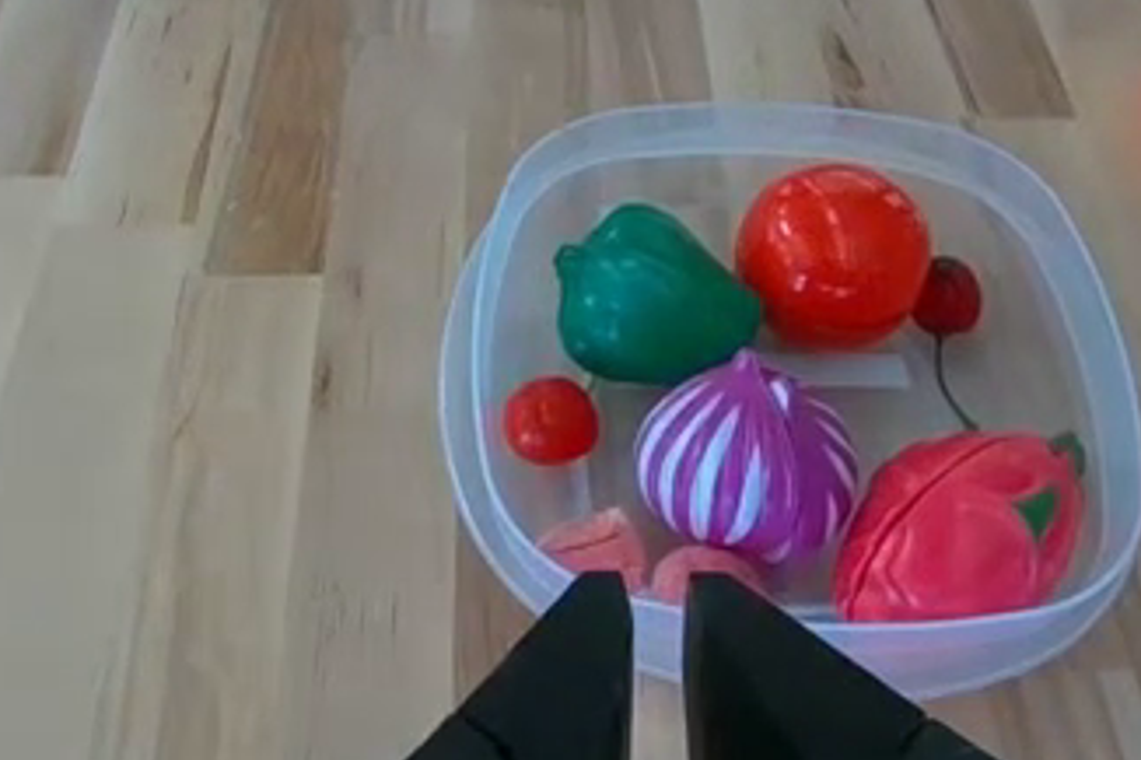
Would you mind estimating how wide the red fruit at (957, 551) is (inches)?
2.1 in
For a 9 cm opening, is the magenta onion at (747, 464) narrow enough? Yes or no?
Yes
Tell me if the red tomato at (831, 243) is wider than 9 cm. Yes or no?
No
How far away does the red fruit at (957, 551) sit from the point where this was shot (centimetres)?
26.6 cm
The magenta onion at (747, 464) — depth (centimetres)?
28.2 cm
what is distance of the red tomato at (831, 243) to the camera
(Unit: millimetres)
311 mm
